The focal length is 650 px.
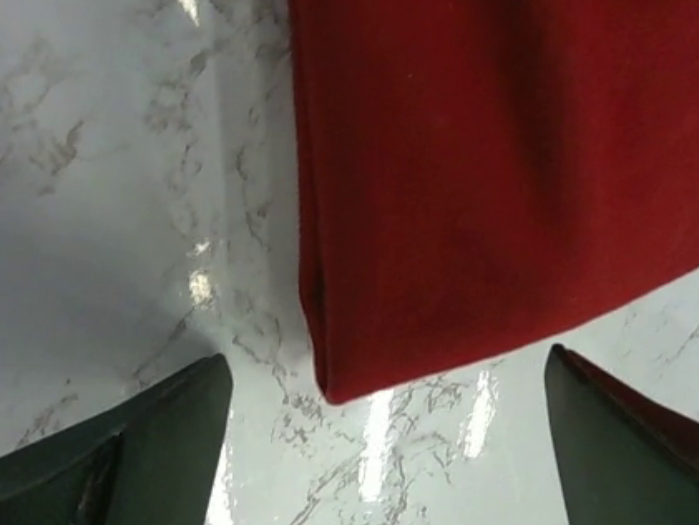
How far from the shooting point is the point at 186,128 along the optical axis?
0.410 ft

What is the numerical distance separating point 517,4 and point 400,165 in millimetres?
36

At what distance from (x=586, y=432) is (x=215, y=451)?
0.078 m

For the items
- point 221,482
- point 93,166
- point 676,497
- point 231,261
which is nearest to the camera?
point 676,497

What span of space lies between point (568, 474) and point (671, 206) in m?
0.070

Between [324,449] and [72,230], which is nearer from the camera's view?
[72,230]

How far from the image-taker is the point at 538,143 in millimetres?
132

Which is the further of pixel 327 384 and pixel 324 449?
pixel 324 449

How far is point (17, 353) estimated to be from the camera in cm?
12.8

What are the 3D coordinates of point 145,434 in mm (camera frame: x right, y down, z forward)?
(-32, 27, 102)

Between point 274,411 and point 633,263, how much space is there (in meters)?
0.098

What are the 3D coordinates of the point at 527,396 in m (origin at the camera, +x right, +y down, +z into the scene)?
(0.063, 0.047, 0.226)

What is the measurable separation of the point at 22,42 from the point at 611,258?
0.412 feet

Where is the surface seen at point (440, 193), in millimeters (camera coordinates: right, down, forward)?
(19, -14, 131)

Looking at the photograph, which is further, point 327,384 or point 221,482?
point 221,482

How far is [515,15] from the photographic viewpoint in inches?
4.71

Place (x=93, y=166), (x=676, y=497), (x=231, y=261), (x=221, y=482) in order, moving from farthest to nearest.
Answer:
(x=221, y=482)
(x=231, y=261)
(x=93, y=166)
(x=676, y=497)

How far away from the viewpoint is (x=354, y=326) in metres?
0.140

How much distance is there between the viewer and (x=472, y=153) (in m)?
0.129

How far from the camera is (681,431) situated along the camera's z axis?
92 millimetres

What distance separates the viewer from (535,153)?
5.24 inches

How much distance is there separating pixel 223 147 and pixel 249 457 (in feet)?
0.279

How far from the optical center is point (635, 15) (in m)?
0.126
